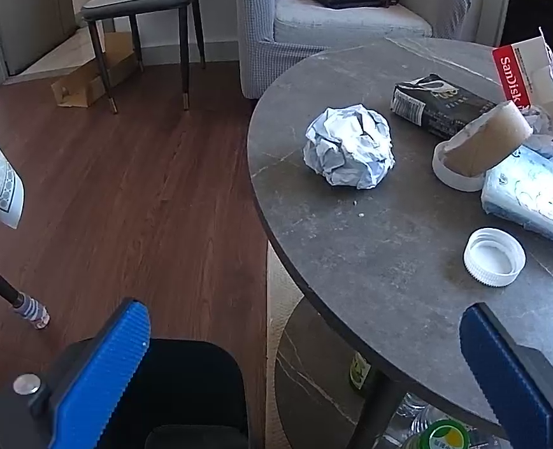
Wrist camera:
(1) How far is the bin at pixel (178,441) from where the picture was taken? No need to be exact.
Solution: 57 cm
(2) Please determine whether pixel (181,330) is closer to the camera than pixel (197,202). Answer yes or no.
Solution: yes
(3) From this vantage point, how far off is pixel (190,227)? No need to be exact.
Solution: 95 cm
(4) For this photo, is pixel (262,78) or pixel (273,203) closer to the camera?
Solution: pixel (273,203)
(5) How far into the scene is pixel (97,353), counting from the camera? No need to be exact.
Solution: 8 cm
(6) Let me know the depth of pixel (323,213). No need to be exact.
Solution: 21 cm
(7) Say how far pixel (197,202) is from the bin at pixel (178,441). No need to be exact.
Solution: 61 cm
